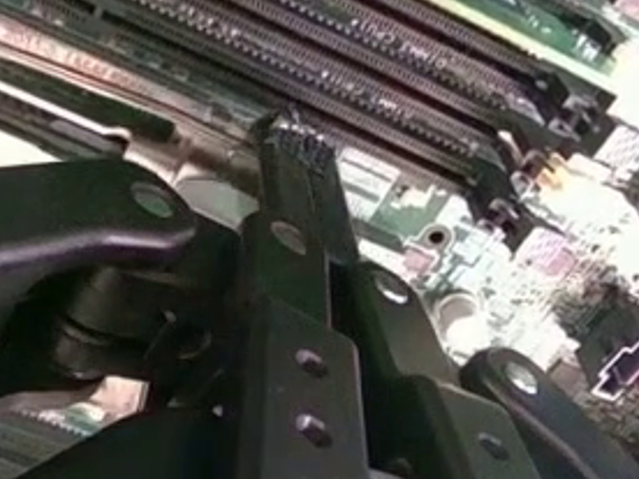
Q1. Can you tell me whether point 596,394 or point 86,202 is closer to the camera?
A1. I'd say point 86,202.

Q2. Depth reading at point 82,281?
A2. Looks like 107mm.

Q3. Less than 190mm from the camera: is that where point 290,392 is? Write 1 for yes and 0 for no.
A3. 1

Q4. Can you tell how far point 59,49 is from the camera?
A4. Maybe 147mm.

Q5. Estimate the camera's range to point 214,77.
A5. Around 151mm.

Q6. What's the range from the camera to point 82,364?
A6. Close to 110mm.

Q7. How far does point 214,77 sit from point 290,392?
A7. It comes to 76mm.

